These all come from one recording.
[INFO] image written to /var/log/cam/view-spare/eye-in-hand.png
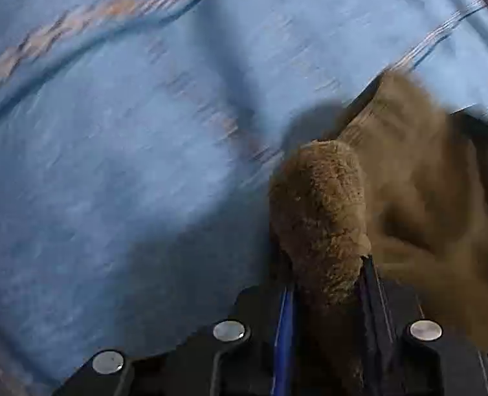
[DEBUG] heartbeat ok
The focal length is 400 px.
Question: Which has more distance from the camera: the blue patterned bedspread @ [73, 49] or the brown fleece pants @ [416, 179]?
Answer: The brown fleece pants.

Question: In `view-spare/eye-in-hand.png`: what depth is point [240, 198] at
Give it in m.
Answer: Around 0.151 m.

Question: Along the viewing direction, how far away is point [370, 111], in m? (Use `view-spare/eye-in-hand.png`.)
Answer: Around 0.177 m.

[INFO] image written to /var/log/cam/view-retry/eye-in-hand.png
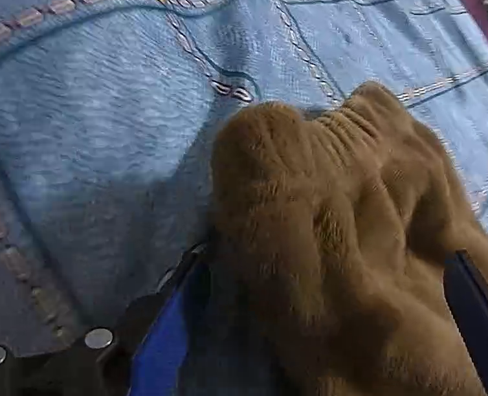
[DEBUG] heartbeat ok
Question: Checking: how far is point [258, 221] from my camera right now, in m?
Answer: Around 0.120 m.

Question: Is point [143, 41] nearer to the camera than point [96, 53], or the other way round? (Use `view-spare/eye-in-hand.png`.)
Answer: Point [96, 53].

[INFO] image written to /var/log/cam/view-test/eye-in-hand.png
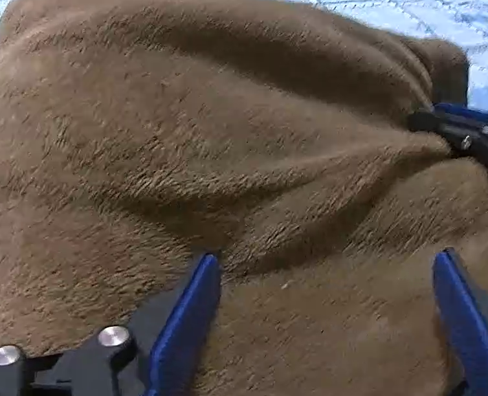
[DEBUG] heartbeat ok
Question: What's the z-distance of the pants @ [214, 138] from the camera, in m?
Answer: Around 0.145 m.

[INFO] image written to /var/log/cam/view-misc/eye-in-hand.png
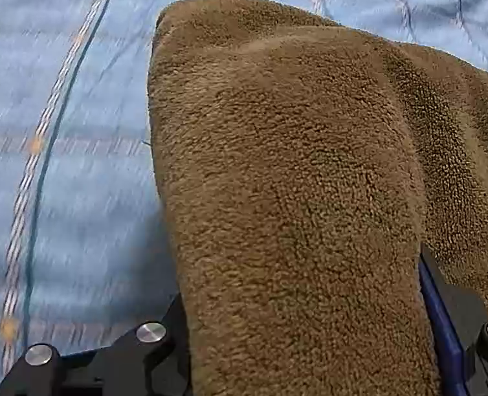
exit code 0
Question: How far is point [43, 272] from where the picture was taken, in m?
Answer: Around 0.208 m.

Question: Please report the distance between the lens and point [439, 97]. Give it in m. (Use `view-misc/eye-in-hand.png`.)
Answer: Around 0.125 m.

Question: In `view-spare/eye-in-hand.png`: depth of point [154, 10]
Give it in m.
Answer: Around 0.165 m.

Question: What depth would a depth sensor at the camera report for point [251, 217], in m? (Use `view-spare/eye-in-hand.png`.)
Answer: Around 0.151 m.

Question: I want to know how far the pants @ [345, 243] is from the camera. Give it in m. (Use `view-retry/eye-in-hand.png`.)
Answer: Around 0.132 m.

